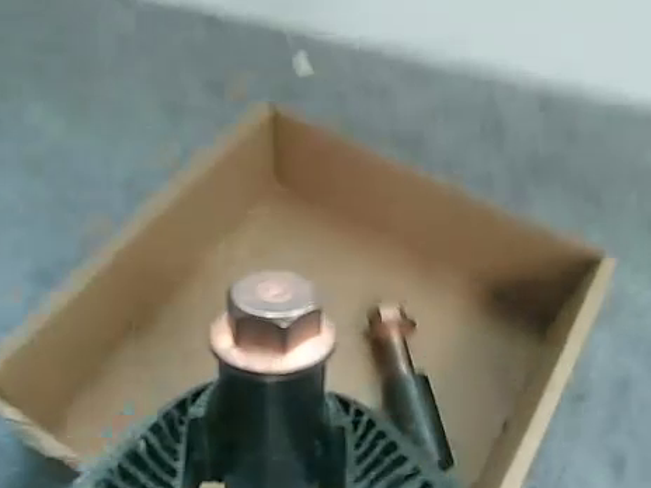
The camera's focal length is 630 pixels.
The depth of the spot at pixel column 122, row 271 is 225 millimetres.
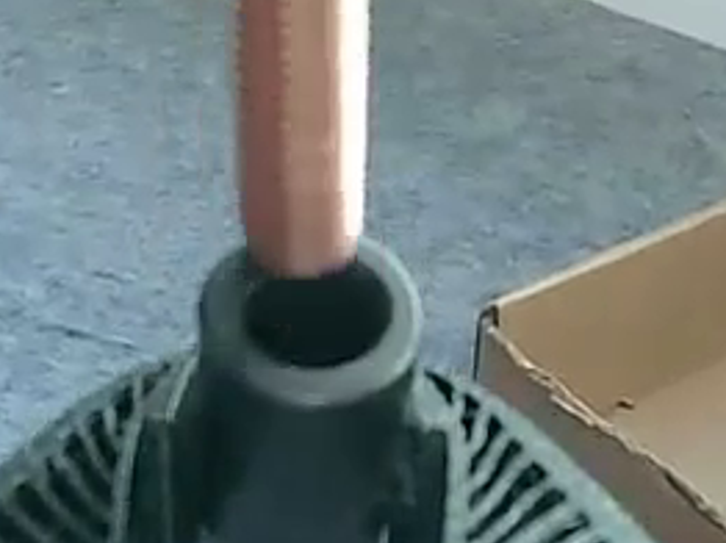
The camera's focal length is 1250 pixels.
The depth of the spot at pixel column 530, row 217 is 400 millimetres.
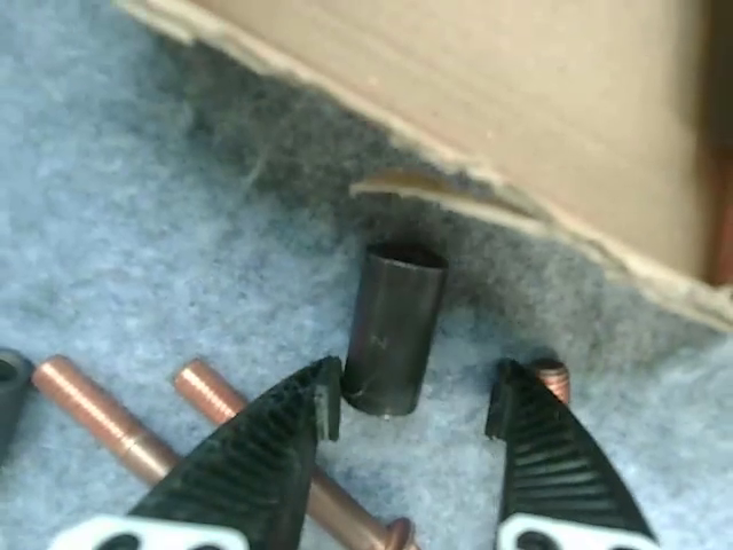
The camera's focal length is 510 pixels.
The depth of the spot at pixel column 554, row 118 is 105 millimetres.
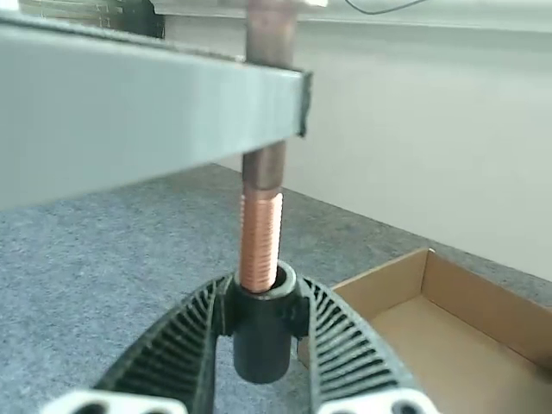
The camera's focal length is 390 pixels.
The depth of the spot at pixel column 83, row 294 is 349 millimetres.
